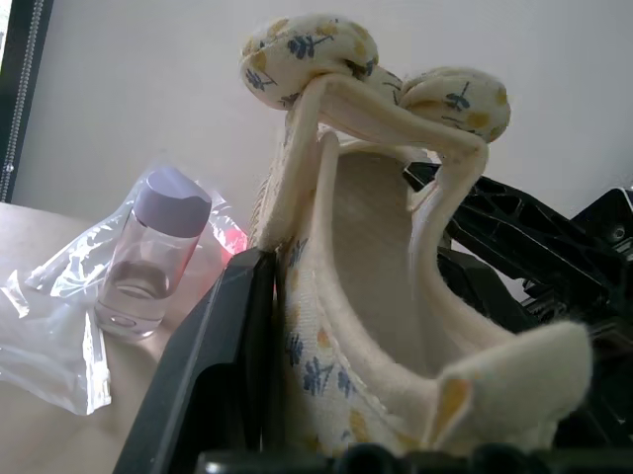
Q1. At what distance from the camera does pixel x=495, y=429 appear?
A1. ~6.3cm

Q2. At what distance from the camera does pixel x=431, y=261 appear?
A2. ~8.7cm

Q3. Which one is closer to the lens, pixel x=19, y=443 or pixel x=290, y=34, in this image?
A3. Pixel x=290, y=34

Q4. Figure out the depth difference between pixel x=286, y=75 and the closer pixel x=489, y=419
A4. ~2.2cm

Q5. Camera-to-pixel x=130, y=225 range?
A5. ~27.8cm

Q6. Please compute the straight-line distance between pixel x=19, y=443 and pixel x=130, y=225.
A6. ~14.6cm

